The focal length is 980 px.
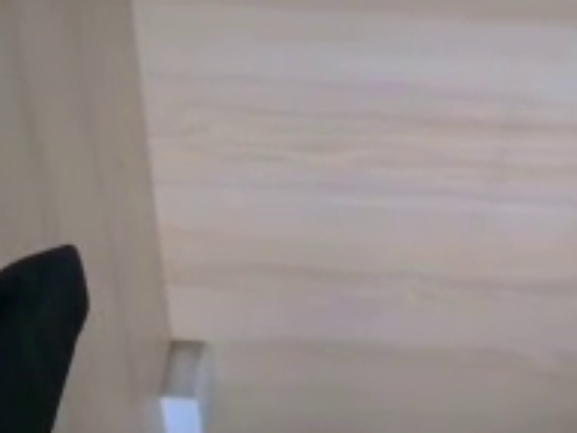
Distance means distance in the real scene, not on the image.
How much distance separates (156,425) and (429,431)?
1.175 feet

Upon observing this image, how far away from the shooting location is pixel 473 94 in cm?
91.0

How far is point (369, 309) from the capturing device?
1091 millimetres

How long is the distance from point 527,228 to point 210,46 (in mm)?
360

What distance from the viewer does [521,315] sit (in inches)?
42.77

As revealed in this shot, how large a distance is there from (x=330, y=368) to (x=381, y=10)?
451 mm

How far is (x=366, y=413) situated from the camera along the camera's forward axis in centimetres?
120.6

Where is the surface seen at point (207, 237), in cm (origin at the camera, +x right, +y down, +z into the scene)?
(-7.9, 2.7, 103.2)

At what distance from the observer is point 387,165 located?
967mm

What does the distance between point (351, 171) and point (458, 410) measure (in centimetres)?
38.5

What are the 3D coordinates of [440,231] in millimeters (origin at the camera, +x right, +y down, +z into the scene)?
(153, 20, 1015)

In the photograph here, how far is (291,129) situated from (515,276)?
0.965 ft

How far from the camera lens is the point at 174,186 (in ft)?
3.245

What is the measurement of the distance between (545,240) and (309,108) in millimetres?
284

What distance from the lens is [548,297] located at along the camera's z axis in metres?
1.067

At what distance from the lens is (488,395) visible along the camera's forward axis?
117.8 centimetres

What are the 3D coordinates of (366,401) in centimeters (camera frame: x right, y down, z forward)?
(9.2, 22.6, 118.8)

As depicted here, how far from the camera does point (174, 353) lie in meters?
1.106
